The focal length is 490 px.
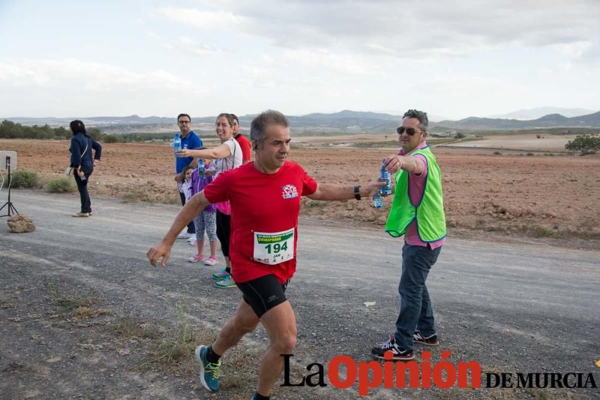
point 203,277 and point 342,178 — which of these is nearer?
point 203,277

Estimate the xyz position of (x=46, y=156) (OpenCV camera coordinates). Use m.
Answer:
(-17.32, -2.99, 33.16)

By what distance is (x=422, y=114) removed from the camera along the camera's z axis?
13.8 feet

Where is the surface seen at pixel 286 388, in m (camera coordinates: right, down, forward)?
(-0.11, 1.53, 3.95)

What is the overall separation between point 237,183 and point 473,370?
2635 millimetres

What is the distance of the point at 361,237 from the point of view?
10.2m

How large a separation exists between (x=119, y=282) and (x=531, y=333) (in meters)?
5.08

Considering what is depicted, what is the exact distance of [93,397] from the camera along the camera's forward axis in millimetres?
3818

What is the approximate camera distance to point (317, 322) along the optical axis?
525 cm

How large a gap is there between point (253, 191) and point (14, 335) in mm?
3331

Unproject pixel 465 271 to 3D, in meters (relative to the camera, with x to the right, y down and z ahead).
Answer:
(2.57, 1.12, 7.53)

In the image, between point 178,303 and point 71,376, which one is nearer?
point 71,376

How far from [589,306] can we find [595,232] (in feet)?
18.2

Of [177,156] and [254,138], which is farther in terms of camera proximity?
[177,156]

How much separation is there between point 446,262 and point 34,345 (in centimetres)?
607

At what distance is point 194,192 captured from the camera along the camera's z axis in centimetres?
772

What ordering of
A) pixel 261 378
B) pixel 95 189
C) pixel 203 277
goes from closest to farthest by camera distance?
pixel 261 378 → pixel 203 277 → pixel 95 189

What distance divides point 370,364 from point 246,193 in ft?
6.69

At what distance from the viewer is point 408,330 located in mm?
4340

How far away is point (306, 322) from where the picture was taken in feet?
17.3

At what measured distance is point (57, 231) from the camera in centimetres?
976

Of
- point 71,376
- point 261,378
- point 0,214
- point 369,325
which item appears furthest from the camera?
point 0,214

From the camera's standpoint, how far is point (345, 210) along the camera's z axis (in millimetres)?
13281
